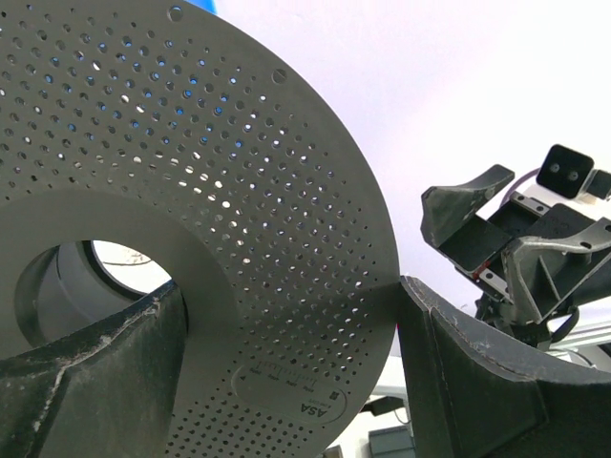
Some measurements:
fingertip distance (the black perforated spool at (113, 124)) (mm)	78
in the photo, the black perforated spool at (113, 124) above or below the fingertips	above
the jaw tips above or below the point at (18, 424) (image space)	above
